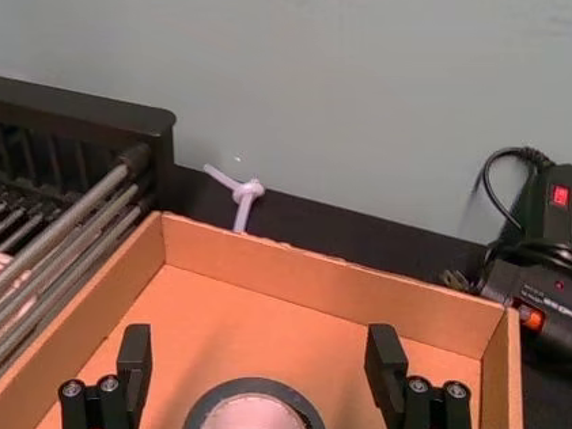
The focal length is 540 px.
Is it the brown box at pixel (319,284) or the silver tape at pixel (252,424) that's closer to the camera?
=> silver tape
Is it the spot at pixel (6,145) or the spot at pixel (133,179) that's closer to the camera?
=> spot at pixel (133,179)
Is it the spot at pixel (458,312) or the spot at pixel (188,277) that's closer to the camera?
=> spot at pixel (458,312)
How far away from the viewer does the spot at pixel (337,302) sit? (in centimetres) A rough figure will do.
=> 30
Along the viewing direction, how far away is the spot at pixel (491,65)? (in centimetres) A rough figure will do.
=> 31
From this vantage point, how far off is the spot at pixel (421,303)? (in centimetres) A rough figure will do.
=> 28
